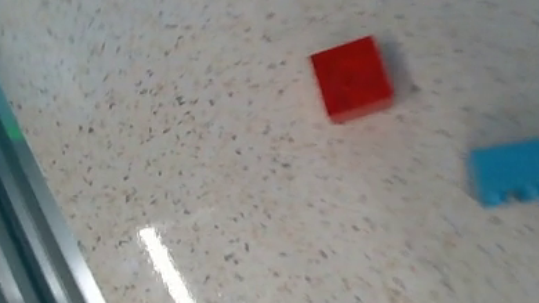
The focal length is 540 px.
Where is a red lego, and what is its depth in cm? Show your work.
Position in the image: (351, 72)
Edge pixels: (341, 46), (364, 114)
Apparent span = √((364 − 341)² + (114 − 46)²) = 72 px
Actual span ≈ 3.4 cm
Distance from the camera = focal length × actual span ÷ apparent span = 540 × 3.4 ÷ 72 = 25.5 cm
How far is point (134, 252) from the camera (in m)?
0.28
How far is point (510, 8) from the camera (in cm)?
26.7
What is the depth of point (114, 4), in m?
0.31
